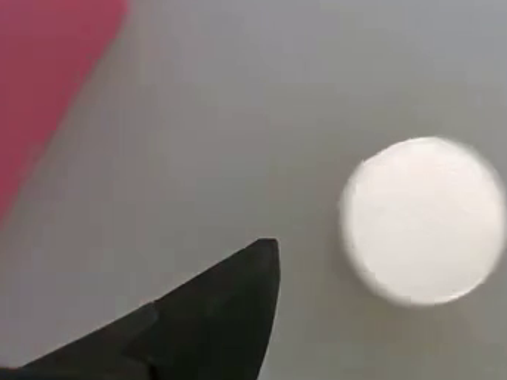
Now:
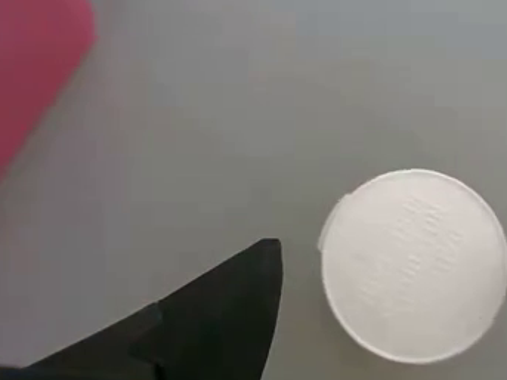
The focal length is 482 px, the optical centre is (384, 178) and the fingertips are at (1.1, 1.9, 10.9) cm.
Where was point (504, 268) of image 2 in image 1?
[505, 232]
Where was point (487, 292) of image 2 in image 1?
[490, 250]
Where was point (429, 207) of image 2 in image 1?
[444, 174]
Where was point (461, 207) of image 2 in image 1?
[473, 174]
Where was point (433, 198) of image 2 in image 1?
[448, 164]
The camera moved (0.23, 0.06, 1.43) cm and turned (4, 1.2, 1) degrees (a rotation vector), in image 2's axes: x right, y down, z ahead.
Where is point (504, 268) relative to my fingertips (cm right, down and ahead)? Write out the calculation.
Match in image 1: (505, 232)
Lens distortion: small
With the camera's turn undone = (505, 232) rotated by (-4, -1.2, -1) degrees = (497, 264)
Shift in x = 497 − 504 = -7 px, too small to triangulate
Depth by eye ≈ 12.0 cm
Right of the camera = (x − centre x) × depth ÷ focal length = (504 − 384) × 12.0 ÷ 482 = 3.0 cm
Down from the camera = (y − centre y) × depth ÷ focal length = (268 − 178) × 12.0 ÷ 482 = 2.2 cm
From the fingertips = (right, down, depth) − fingertips = (3.0, 2.2, 12.0) − (1.1, 1.9, 10.9) = (1.9, 0.3, 1.1) cm
Between the fingers? maybe
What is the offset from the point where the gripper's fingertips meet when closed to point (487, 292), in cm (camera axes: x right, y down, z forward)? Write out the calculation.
Match in image 1: (490, 250)
Lens distortion: small
With the camera's turn undone = (490, 250) rotated by (-4, -1.2, -1) degrees = (482, 283)
Shift in y = 283 − 292 = -9 px, too small to triangulate
Depth by eye ≈ 11.7 cm
Right of the camera = (x − centre x) × depth ÷ focal length = (487 − 384) × 11.7 ÷ 482 = 2.5 cm
Down from the camera = (y − centre y) × depth ÷ focal length = (292 − 178) × 11.7 ÷ 482 = 2.8 cm
From the fingertips = (right, down, depth) − fingertips = (2.5, 2.8, 11.7) − (1.1, 1.9, 10.9) = (1.4, 0.9, 0.8) cm
Between the fingers? maybe
